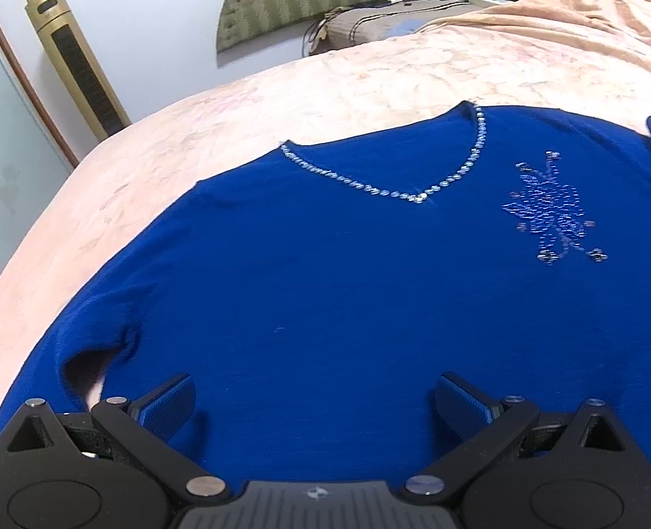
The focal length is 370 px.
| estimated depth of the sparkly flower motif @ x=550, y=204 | 22.4 cm |
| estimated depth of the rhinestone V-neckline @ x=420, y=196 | 25.8 cm |
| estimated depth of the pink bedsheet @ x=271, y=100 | 48.9 cm |
